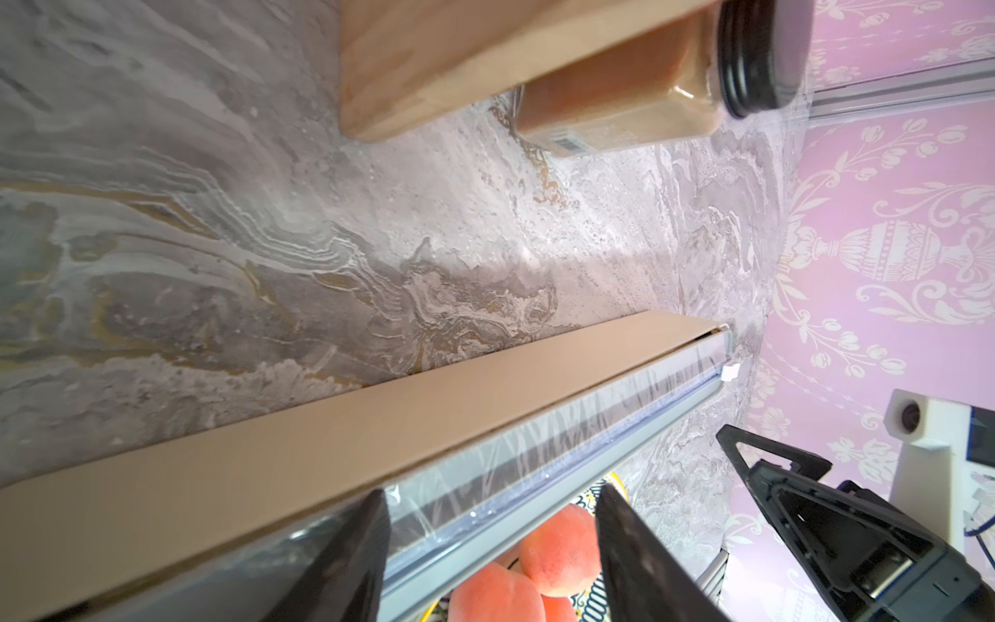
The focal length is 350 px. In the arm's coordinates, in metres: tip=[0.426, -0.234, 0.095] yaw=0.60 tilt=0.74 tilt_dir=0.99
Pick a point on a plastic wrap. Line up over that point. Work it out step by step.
Plastic wrap: at (471, 499)
Spot straight below the gripper: (455, 467)
Offset right in the picture ≈ 0.005 m
Offset up in the picture ≈ -0.013 m
Picture right, in the arm's axes = (cos(yaw), sin(yaw)) = (cos(0.60), sin(0.60)) = (0.825, 0.565)
Picture up, in the arm's axes = (-sin(yaw), cos(yaw)) = (-0.565, 0.825)
Move = offset right · picture right + offset up · picture up = 0.005 · (0.825, 0.565) + (-0.013) · (-0.565, 0.825) = (0.011, -0.008) m
Target = tip + move = (0.426, -0.234) + (0.011, -0.008) = (0.437, -0.242) m
Length of the move = √(0.011² + (-0.008)²) = 0.014 m
Already lined up (within 0.02 m)? 0.014 < 0.02, so yes
